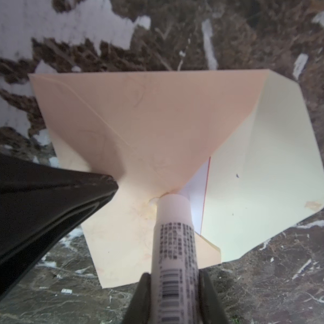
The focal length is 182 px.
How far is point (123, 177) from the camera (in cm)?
11.0
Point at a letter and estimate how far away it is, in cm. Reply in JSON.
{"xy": [196, 193], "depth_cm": 12.8}
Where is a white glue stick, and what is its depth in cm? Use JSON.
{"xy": [174, 244], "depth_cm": 9.4}
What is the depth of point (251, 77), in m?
0.10
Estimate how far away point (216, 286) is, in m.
0.20
